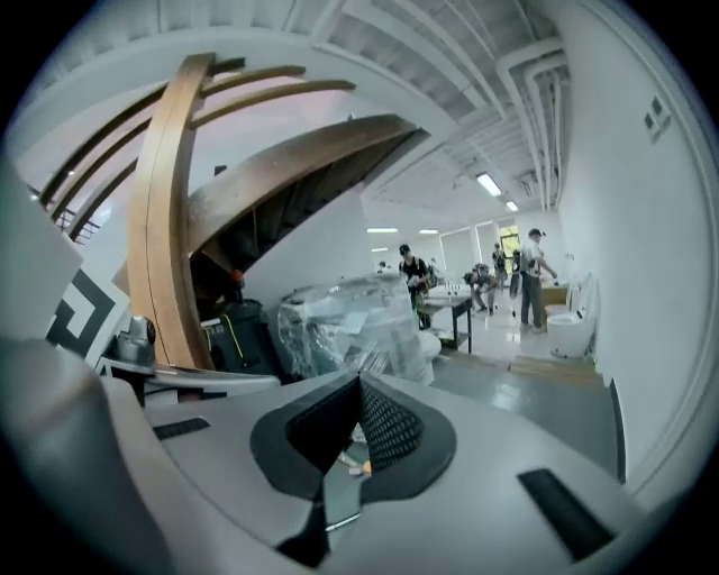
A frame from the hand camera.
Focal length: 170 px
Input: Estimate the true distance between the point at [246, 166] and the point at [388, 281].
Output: approx 81 centimeters
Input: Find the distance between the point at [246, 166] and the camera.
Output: I'd say 50 centimeters.
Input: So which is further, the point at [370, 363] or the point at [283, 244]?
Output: The point at [283, 244] is more distant.
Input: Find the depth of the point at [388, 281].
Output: 86 centimeters, roughly.
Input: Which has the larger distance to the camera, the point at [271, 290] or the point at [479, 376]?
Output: The point at [271, 290] is more distant.
